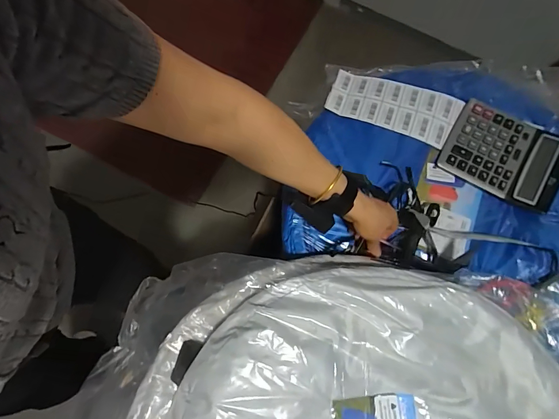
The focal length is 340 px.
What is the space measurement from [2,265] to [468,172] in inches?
24.87

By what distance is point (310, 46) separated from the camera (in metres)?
1.652

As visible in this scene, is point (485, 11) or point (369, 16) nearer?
point (485, 11)

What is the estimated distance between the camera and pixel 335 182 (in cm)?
42.5

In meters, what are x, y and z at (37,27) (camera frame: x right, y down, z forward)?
(-0.125, -0.094, 0.175)

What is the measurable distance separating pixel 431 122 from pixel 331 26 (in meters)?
1.237

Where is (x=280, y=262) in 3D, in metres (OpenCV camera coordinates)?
(0.001, 0.079, 0.508)

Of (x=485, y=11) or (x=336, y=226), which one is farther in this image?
(x=485, y=11)

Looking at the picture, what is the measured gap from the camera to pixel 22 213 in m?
0.218

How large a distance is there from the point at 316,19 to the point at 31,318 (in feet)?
5.638

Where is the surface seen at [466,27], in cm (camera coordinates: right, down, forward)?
(71.9, -70.1, 131.2)

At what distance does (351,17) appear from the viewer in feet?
5.175

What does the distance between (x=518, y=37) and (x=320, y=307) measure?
141.1 cm

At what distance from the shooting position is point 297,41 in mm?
1721

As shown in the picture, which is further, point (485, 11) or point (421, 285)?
point (485, 11)

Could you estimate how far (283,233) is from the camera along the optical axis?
22.75 inches

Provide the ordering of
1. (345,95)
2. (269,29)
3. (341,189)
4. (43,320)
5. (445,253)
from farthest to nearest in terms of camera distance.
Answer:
(269,29) → (345,95) → (445,253) → (341,189) → (43,320)

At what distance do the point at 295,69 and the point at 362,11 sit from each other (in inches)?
15.59

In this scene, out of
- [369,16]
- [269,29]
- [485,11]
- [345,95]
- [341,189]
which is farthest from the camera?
[269,29]

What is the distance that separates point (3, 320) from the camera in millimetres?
221

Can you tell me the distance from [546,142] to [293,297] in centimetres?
51.4

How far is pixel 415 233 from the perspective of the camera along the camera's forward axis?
1.816 ft

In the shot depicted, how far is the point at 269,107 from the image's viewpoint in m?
0.351
